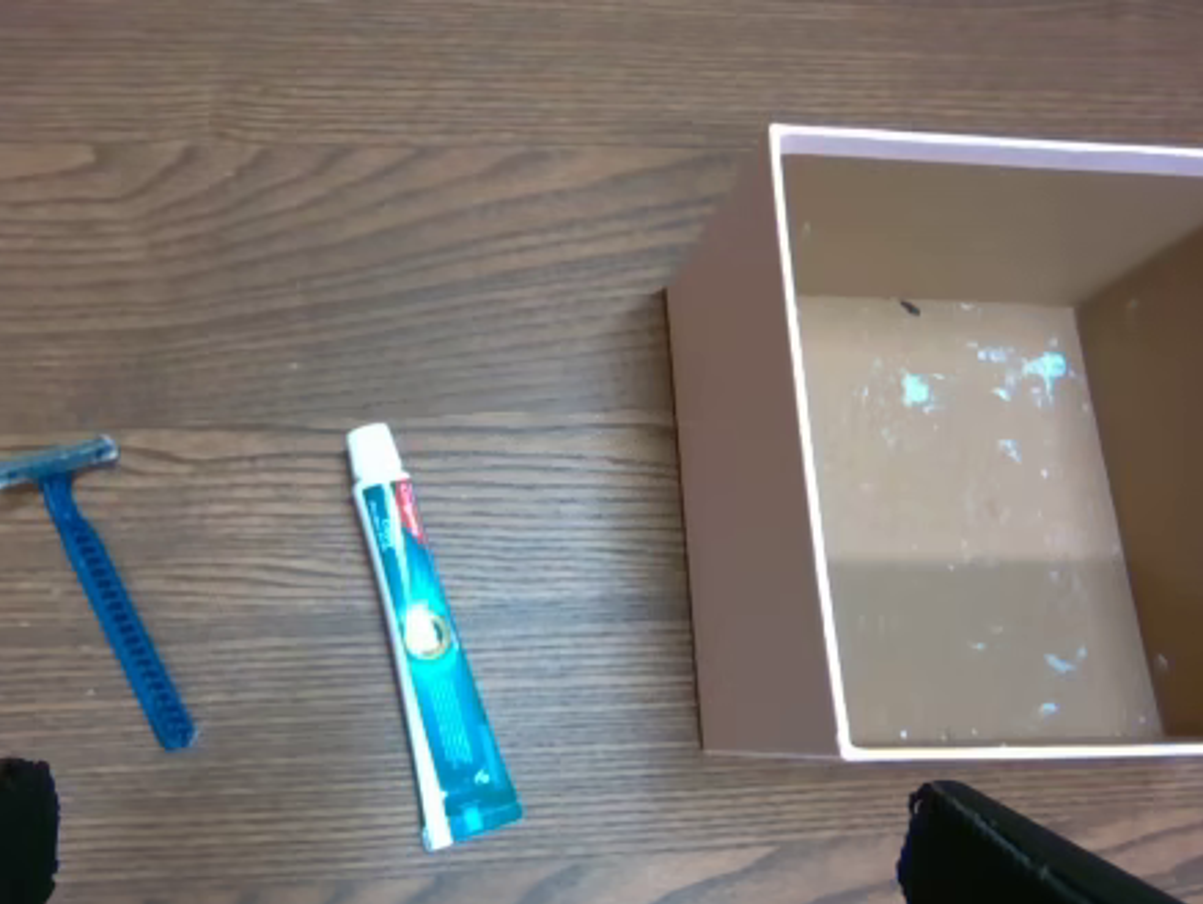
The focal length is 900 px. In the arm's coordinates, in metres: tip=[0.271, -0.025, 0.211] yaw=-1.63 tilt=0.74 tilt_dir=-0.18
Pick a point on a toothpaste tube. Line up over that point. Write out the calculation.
Toothpaste tube: at (468, 798)
Where the gripper would land: (398, 771)
Offset right in the picture ~ 0.024 m
Offset up in the picture ~ -0.009 m
Picture right, in the arm's axes = (cos(yaw), sin(yaw)) = (cos(-1.63), sin(-1.63)) = (-0.059, -0.998)
Picture up, in the arm's axes = (-sin(yaw), cos(yaw)) = (0.998, -0.059)
Move = offset right * picture right + offset up * picture up = 0.024 * (-0.059, -0.998) + (-0.009) * (0.998, -0.059) = (-0.010, -0.023) m
New position = tip + move = (0.271, -0.025) + (-0.010, -0.023) = (0.261, -0.048) m
Length of the move = sqrt((-0.010)**2 + (-0.023)**2) = 0.025 m
Lined up before moving (within 0.02 m)? 0.025 >= 0.02, so no
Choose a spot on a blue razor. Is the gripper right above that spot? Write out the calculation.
Blue razor: at (48, 465)
Where the gripper would land: (398, 771)
Offset right in the picture ~ -0.123 m
Offset up in the picture ~ 0.099 m
Picture right, in the arm's axes = (cos(yaw), sin(yaw)) = (cos(-1.63), sin(-1.63)) = (-0.059, -0.998)
Picture up, in the arm's axes = (-sin(yaw), cos(yaw)) = (0.998, -0.059)
Move = offset right * picture right + offset up * picture up = -0.123 * (-0.059, -0.998) + 0.099 * (0.998, -0.059) = (0.106, 0.117) m
New position = tip + move = (0.271, -0.025) + (0.106, 0.117) = (0.377, 0.092) m
Length of the move = sqrt(0.106**2 + 0.117**2) = 0.158 m
Lined up (within 0.02 m)? 0.158 >= 0.02, so no
